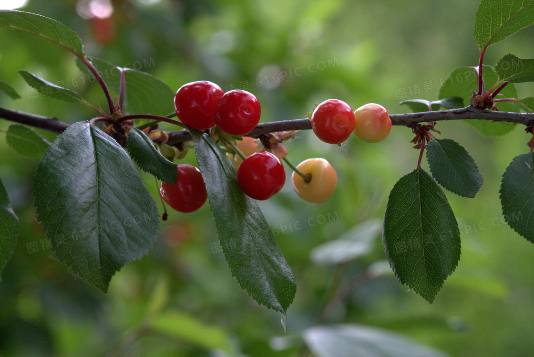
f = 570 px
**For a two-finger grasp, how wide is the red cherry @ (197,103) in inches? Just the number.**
0.8

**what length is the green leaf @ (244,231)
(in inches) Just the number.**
3.1

